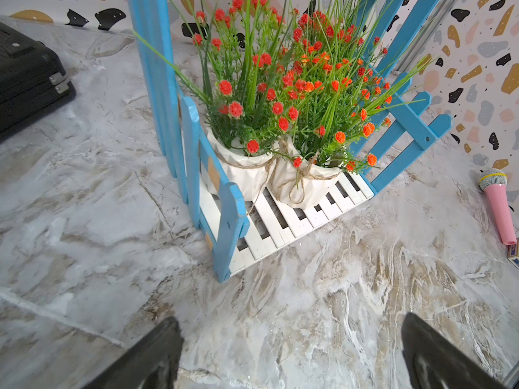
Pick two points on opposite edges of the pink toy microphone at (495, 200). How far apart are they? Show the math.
Physical span ≈ 16.5 cm
Opposite edges: (491, 168), (502, 242)
Apparent span = sqrt((502 - 491)^2 + (242 - 168)^2) = 75 px
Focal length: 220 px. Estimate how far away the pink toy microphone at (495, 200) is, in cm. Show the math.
Distance from the camera = focal length * physical span / apparent span = 220 * 16.5 / 75 = 48.4 cm
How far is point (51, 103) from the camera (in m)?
0.273
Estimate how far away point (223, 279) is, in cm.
24.4
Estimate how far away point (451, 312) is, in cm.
34.0
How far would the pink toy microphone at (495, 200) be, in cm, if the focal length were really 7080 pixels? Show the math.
Distance from the camera = focal length * physical span / apparent span = 7080 * 16.5 / 75 = 1557.6 cm
